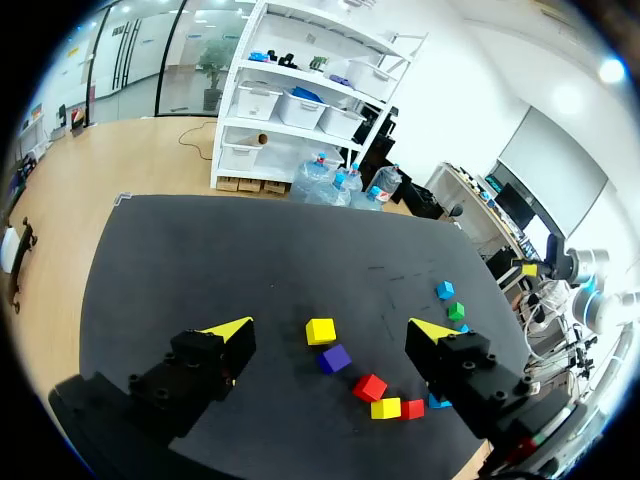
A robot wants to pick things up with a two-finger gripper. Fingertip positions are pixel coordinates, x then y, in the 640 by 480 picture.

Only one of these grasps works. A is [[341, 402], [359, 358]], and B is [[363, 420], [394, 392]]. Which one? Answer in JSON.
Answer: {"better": "B", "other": "slips"}

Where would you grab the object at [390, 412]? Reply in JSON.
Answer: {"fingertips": [[351, 405], [395, 392]]}

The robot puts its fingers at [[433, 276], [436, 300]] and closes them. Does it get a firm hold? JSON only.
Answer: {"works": false, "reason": "slips"}

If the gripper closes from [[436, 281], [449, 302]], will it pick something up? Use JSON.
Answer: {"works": true}

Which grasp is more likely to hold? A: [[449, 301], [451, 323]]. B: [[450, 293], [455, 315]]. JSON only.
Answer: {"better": "A", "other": "finger_hits_object"}

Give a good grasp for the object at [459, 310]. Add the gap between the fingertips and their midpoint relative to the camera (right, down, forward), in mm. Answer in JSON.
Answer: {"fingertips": [[450, 301], [455, 325]], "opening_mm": 67, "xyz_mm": [293, 164, 419]}

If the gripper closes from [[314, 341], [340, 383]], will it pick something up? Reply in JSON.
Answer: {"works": false, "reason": "blocked"}

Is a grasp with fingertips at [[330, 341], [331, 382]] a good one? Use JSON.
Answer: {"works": false, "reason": "blocked"}

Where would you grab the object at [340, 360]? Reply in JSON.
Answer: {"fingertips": [[299, 363], [357, 366]]}

